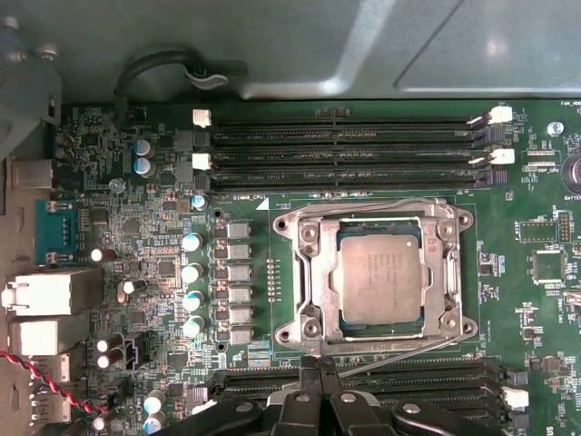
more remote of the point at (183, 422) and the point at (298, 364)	point at (298, 364)
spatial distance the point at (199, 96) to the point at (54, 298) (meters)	0.113
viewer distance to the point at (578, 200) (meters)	0.189
